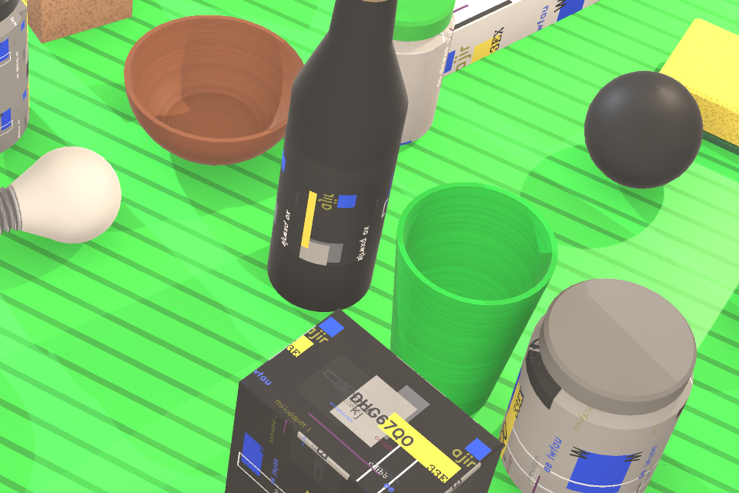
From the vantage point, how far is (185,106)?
3.403 feet

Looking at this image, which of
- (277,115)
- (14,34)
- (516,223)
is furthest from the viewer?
(277,115)

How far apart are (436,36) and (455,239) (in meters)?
0.148

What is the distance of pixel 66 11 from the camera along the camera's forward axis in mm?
1054

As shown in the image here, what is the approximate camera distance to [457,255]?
0.905 meters

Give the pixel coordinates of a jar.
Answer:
(598, 390)

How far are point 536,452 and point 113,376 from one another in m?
0.227

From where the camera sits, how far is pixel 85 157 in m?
0.933

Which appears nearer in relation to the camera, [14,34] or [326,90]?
[326,90]

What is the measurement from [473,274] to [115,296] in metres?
0.198

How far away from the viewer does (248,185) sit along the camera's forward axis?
100.7 cm

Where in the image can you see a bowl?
[212,87]

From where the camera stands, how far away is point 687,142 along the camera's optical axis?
39.61 inches

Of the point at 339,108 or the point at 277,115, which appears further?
the point at 277,115

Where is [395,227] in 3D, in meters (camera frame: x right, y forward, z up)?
(0.015, 1.001, 0.011)

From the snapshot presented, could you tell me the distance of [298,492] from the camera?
2.381 feet

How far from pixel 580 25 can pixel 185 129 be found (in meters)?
0.290

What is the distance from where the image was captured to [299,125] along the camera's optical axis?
2.824 feet

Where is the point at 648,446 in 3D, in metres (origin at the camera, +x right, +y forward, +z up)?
(0.137, 0.837, -0.098)
